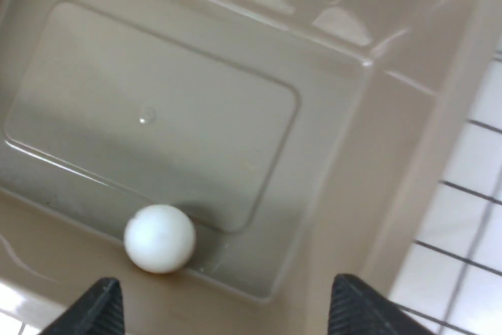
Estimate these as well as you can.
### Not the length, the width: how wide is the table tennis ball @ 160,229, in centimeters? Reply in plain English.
A gripper closing on the table tennis ball @ 160,229 needs an opening of about 4.0 centimeters.

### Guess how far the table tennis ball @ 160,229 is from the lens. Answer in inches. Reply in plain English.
The distance from the camera to the table tennis ball @ 160,229 is 9.9 inches.

